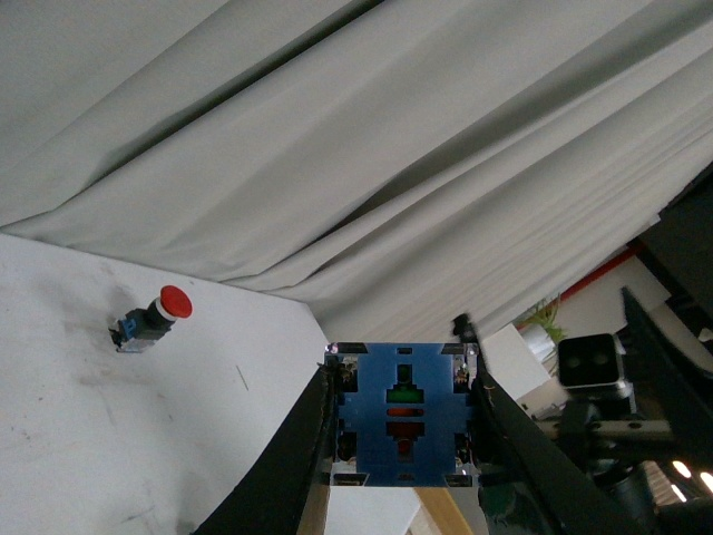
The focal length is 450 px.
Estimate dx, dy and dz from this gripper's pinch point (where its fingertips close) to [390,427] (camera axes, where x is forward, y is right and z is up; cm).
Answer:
(-0.9, -0.2, -1.1)

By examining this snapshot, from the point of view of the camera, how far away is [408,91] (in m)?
0.50

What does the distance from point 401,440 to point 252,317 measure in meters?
0.68

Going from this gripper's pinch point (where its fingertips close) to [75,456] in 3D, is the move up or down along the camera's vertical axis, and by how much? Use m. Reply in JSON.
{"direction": "down", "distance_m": 0.118}

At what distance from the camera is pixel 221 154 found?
0.42 metres

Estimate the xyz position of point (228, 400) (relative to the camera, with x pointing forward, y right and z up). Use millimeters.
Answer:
(551, -159, -157)

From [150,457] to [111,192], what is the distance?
24.2 cm

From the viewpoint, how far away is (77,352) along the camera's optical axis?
395 millimetres

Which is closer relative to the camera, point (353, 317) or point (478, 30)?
point (478, 30)

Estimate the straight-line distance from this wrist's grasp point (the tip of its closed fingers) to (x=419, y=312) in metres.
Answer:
1.04

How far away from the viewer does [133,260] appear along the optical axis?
53.3 cm

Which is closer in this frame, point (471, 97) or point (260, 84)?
point (260, 84)

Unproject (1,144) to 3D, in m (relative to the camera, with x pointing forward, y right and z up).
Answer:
(0.296, -0.239, 0.087)

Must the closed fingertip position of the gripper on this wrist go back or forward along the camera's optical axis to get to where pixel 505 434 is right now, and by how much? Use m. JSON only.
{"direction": "back", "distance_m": 0.025}

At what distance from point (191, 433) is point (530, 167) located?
0.74 m

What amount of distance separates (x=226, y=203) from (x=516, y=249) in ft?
2.64

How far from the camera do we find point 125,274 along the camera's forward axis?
51.8cm

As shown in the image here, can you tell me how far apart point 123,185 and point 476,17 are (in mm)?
380

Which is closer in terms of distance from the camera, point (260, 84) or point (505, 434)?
point (505, 434)

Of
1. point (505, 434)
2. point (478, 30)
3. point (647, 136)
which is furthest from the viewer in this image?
point (647, 136)

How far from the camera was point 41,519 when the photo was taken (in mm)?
291

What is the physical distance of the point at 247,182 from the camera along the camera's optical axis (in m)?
0.50

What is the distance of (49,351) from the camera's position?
0.37 meters

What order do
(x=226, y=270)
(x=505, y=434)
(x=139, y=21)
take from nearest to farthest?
(x=505, y=434), (x=139, y=21), (x=226, y=270)

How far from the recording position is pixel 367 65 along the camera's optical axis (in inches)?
16.18

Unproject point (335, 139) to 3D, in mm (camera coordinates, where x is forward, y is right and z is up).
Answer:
(514, -24, 155)

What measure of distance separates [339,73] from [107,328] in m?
0.34
